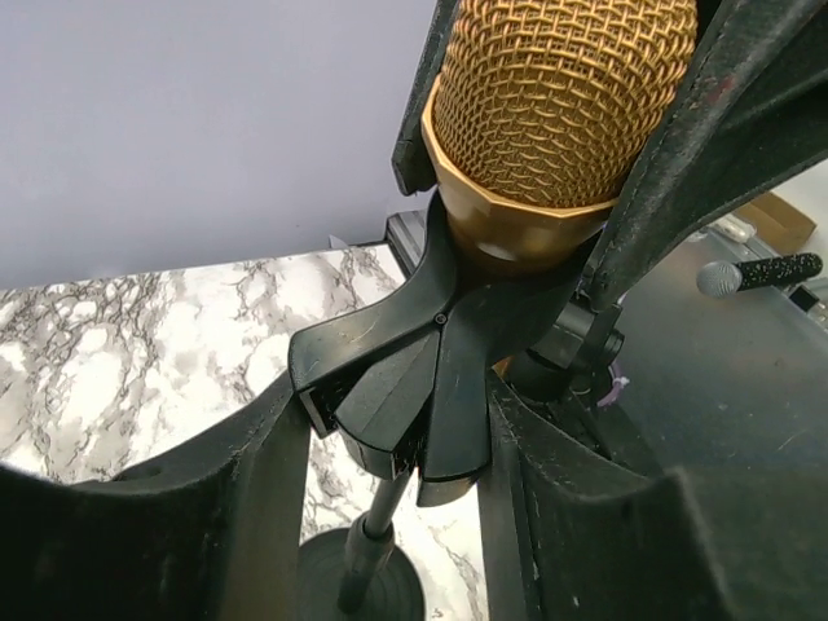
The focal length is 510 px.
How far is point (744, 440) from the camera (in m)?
0.52
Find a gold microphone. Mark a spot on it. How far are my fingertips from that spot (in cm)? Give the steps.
Where the fingertips would meet: at (395, 380), depth ≈ 14.9 cm
Gold microphone: at (550, 93), depth ≈ 8.8 cm
Forward = object depth - fingertip depth = 8.8 - 14.9 = -6.1 cm
Right of the fingertips ≈ 3.0 cm
Down from the fingertips ≈ -5.8 cm
Total distance = sqrt(forward^2 + right^2 + down^2) = sqrt((-6.1)^2 + 3.0^2 + (-5.8)^2) = 8.9 cm
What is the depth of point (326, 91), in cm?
53.3
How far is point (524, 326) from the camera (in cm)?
13.2
